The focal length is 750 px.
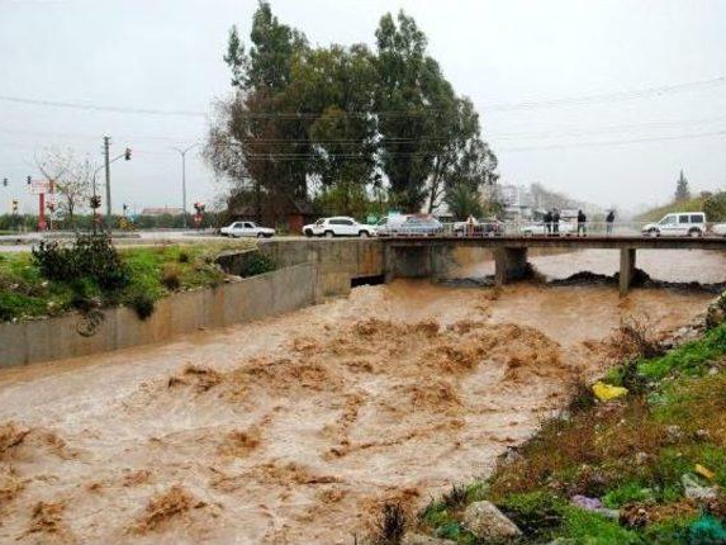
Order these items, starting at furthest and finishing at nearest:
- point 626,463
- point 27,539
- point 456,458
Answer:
point 456,458, point 27,539, point 626,463

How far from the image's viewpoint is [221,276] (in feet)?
115

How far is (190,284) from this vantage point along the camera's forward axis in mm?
33142

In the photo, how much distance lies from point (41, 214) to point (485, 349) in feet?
164

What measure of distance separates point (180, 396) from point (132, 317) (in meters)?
8.70

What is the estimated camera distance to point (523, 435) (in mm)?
16361

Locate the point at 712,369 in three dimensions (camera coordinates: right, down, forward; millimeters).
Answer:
(6715, 1861, 14195)

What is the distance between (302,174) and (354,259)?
22.7m

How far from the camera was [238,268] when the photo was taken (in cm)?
4016

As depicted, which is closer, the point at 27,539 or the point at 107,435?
the point at 27,539

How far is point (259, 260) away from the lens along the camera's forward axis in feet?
135

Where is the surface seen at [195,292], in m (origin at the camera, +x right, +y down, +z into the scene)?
(-7.22, 0.85, 32.32)

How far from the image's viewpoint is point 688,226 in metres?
44.7

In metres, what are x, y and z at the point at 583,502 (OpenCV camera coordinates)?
(2.68, 2.79, 9.00)

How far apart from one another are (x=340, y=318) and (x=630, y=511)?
97.6 feet

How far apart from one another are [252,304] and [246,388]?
45.3 ft

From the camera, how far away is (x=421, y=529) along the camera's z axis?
31.5 ft

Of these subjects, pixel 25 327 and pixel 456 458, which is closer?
pixel 456 458

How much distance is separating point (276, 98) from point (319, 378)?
43.6 metres

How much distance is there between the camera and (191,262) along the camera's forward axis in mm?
35494

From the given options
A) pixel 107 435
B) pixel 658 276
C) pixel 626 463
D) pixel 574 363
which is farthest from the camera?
pixel 658 276

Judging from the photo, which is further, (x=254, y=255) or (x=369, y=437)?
(x=254, y=255)

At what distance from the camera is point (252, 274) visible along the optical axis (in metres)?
40.3
